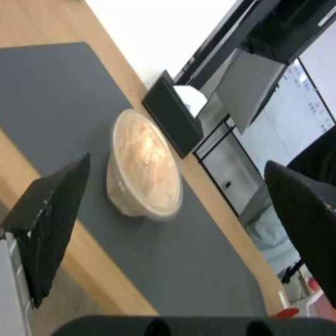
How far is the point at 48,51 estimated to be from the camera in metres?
0.41

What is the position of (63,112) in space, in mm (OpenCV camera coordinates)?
(-170, -68, 361)

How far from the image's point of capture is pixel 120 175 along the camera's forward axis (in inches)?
11.30

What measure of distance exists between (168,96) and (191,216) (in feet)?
0.92

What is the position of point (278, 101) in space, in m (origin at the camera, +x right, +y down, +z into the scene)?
(1.372, -0.620, 2.876)

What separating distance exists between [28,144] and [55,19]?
334 mm

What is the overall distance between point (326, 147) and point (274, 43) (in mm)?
778

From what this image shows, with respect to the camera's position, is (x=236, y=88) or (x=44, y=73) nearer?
(x=44, y=73)

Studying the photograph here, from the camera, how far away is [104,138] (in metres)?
0.42

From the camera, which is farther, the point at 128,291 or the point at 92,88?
the point at 92,88

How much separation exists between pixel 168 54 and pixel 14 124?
24.31 inches

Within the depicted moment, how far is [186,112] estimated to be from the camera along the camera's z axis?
71.1 centimetres

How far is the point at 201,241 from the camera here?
55.7cm

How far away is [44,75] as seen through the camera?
36.9 cm

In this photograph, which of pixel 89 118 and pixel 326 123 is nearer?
pixel 89 118

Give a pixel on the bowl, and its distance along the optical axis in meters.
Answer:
(144,168), 0.431 meters

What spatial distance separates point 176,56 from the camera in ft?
2.63

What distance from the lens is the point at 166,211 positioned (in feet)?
1.10
